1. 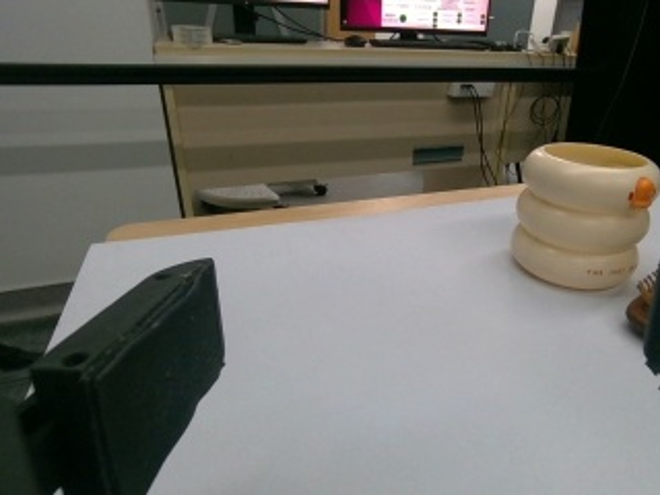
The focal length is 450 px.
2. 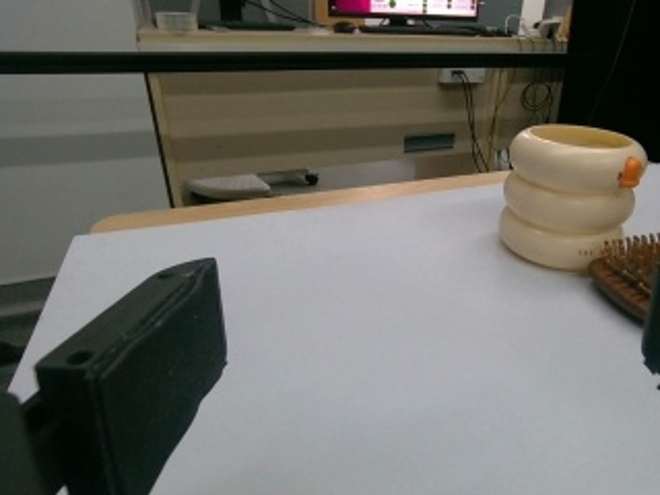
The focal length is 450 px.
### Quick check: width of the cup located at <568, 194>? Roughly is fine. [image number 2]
10 centimeters.

